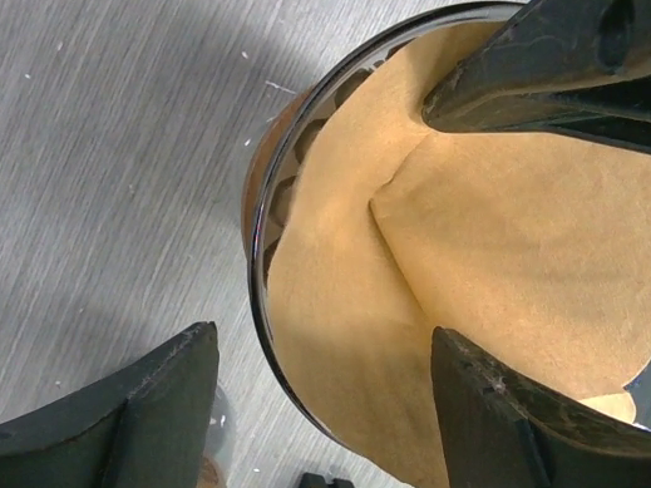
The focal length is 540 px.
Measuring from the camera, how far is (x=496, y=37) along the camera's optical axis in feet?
0.325

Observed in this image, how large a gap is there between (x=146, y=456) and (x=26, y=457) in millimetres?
37

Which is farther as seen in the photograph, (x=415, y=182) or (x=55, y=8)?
(x=55, y=8)

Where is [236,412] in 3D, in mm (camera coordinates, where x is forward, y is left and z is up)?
(332, 55, -104)

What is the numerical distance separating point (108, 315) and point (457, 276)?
0.730ft

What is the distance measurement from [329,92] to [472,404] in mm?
70

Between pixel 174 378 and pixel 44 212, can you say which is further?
pixel 44 212

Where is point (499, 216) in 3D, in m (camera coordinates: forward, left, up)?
(0.146, -0.047, 0.007)

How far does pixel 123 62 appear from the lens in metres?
0.281

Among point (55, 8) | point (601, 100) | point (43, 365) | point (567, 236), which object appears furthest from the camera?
point (43, 365)

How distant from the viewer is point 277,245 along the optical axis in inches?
4.69

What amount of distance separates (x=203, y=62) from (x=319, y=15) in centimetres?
6.8

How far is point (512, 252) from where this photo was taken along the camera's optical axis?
0.145 meters

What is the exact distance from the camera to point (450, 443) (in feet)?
0.392

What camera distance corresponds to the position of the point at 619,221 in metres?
0.136

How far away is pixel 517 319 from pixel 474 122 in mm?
55

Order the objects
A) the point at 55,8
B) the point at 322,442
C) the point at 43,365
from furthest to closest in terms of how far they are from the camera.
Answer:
the point at 322,442
the point at 43,365
the point at 55,8

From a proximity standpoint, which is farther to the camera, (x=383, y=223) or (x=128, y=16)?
(x=128, y=16)

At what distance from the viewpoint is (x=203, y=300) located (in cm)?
31.4

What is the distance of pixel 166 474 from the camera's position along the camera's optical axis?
3.98 inches

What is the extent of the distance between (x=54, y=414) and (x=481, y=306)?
0.105 meters

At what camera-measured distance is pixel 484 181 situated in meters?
0.146

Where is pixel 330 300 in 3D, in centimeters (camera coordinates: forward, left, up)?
(13.0, -0.1, -1.4)
